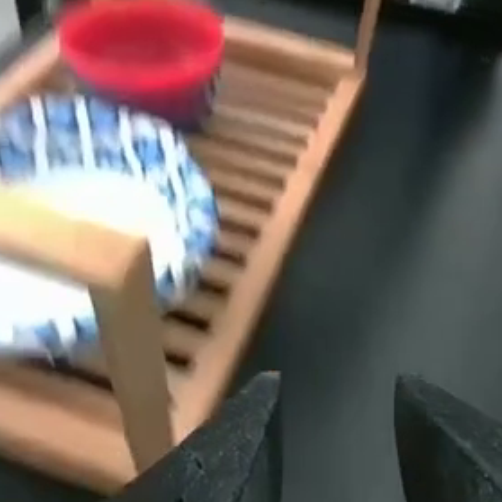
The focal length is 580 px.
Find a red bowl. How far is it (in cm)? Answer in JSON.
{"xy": [141, 38], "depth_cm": 46.1}
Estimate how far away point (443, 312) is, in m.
0.366
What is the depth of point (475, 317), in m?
0.366
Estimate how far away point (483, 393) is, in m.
0.333
